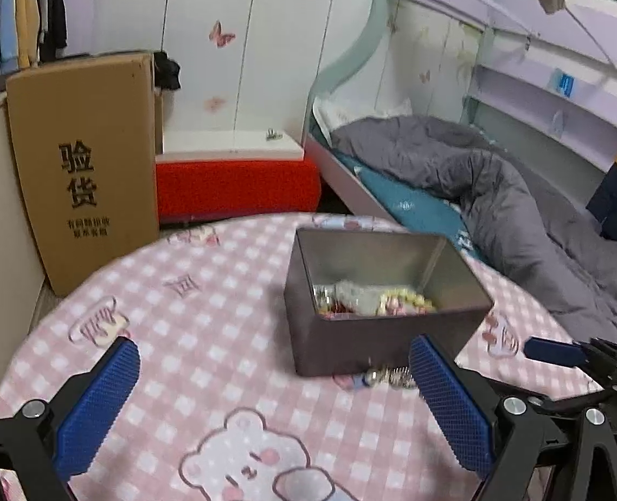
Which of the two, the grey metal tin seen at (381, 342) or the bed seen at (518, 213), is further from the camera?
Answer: The bed is further away.
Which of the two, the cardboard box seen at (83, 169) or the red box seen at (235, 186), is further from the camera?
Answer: The red box is further away.
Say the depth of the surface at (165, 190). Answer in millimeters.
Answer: Close to 1297 mm.
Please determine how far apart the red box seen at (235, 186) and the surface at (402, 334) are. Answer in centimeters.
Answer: Somewhere around 130.7 cm.
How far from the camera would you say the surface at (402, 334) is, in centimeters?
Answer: Somewhere near 21.4 cm.
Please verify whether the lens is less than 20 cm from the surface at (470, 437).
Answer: Yes
